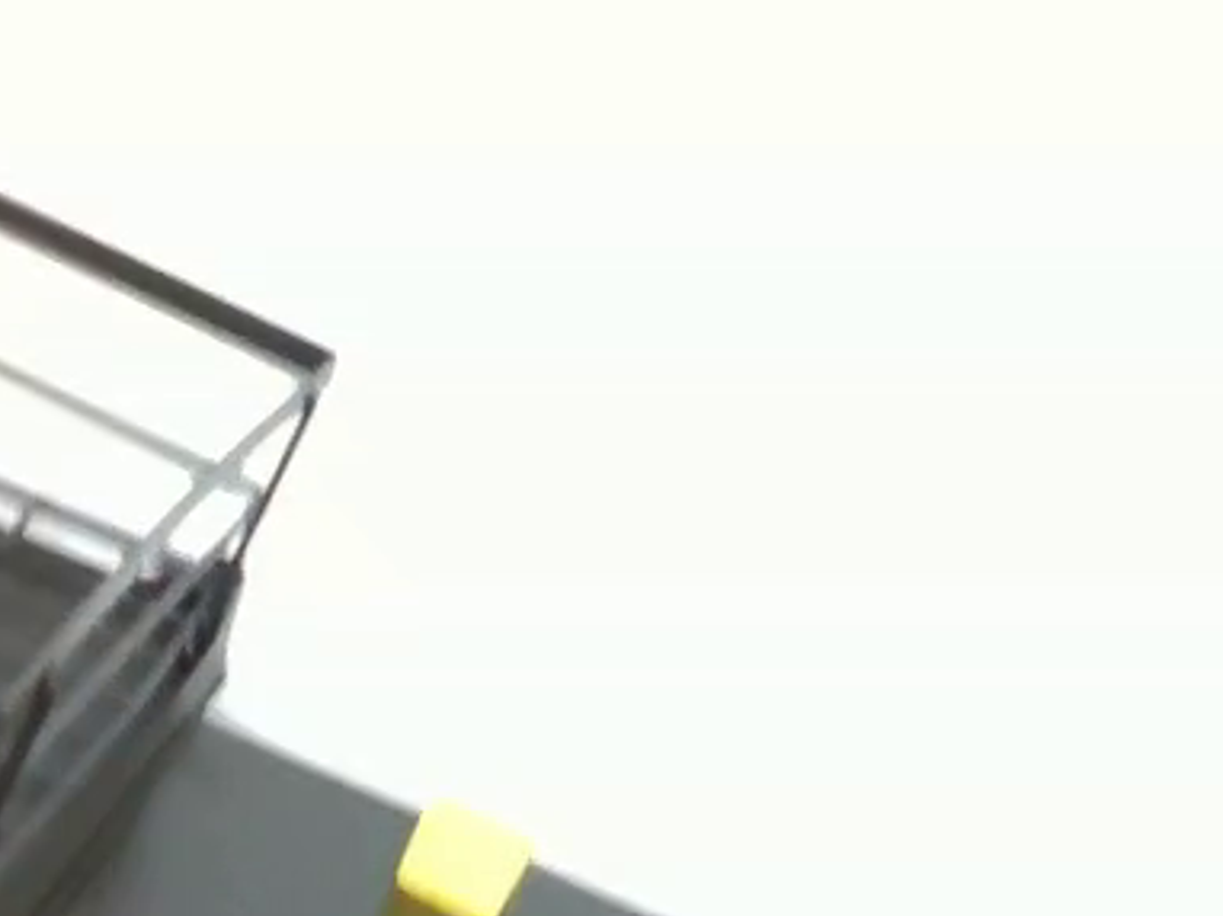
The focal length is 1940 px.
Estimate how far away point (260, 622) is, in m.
0.70
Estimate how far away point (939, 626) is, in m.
0.67
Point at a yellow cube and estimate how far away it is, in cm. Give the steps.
Pixel: (465, 863)
Edges: (412, 840), (512, 890)
Span in pixels = √((512 − 412)² + (890 − 840)²) = 112 px
True span ≈ 3.7 cm
Depth = focal length × true span ÷ span in pixels = 1940 × 3.7 ÷ 112 = 64.1 cm
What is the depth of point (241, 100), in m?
0.63
